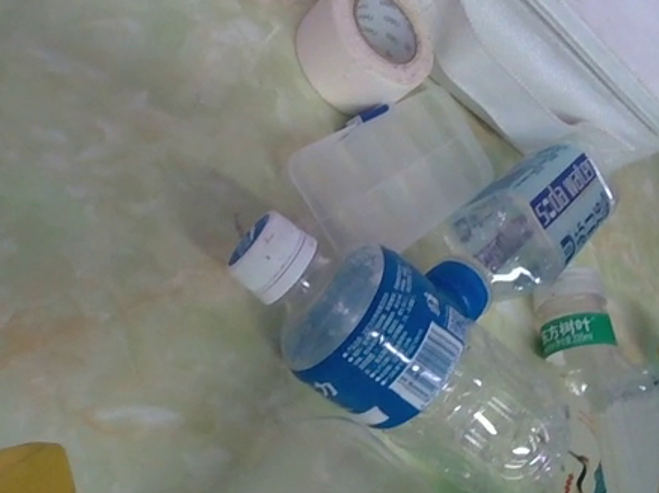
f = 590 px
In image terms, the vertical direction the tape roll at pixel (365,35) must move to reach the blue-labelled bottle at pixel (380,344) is down.
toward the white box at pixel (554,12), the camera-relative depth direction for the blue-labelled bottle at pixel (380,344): farther
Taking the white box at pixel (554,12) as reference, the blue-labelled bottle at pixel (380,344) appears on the left side in the photo.
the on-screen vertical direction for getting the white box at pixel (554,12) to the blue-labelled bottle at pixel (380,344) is down
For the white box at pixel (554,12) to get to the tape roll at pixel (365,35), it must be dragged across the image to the left.
